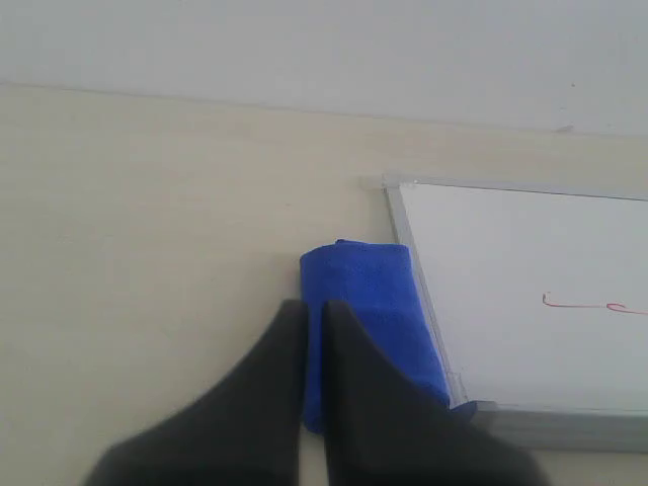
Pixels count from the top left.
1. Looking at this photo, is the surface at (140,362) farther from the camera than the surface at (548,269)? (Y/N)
N
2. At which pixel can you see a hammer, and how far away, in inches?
This image doesn't seem to have a hammer in it.
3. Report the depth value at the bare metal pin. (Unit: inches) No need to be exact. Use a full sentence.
This photo doesn't show any bare metal pin.
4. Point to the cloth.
(371,294)
